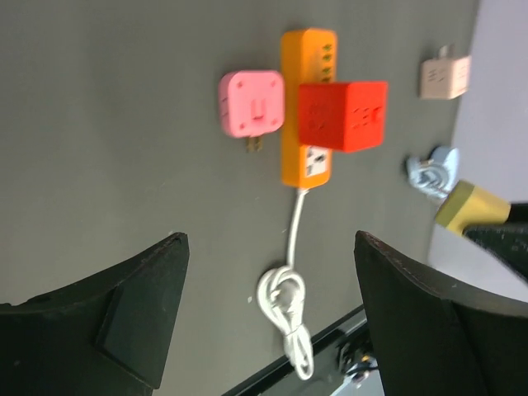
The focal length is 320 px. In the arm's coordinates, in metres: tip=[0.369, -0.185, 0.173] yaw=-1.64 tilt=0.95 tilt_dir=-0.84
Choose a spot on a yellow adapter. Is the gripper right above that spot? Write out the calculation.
Yellow adapter: at (308, 49)
Where the gripper would land: (139, 189)
Offset right in the image ~ 0.158 m
Offset up in the image ~ 0.116 m
Image right, in the arm's axes = (cos(yaw), sin(yaw)) = (cos(-1.64), sin(-1.64)) = (-0.069, -0.998)
Image up, in the arm's axes = (-sin(yaw), cos(yaw)) = (0.998, -0.069)
Move = offset right * image right + offset up * image up = 0.158 * (-0.069, -0.998) + 0.116 * (0.998, -0.069) = (0.105, -0.166) m
Goal = tip + move = (0.369, -0.185) + (0.105, -0.166) = (0.474, -0.351) m
Distance to move = sqrt(0.105**2 + (-0.166)**2) = 0.196 m
Lined up (within 0.02 m)? 0.196 >= 0.02, so no
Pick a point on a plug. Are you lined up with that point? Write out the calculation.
Plug: at (250, 94)
Where the gripper would land: (139, 189)
Offset right in the image ~ 0.099 m
Offset up in the image ~ 0.074 m
Image right, in the arm's axes = (cos(yaw), sin(yaw)) = (cos(-1.64), sin(-1.64)) = (-0.069, -0.998)
Image up, in the arm's axes = (-sin(yaw), cos(yaw)) = (0.998, -0.069)
Move = offset right * image right + offset up * image up = 0.099 * (-0.069, -0.998) + 0.074 * (0.998, -0.069) = (0.067, -0.104) m
Goal = tip + move = (0.369, -0.185) + (0.067, -0.104) = (0.436, -0.289) m
Distance to move = sqrt(0.067**2 + (-0.104)**2) = 0.124 m
Lined up (within 0.02 m)? 0.124 >= 0.02, so no
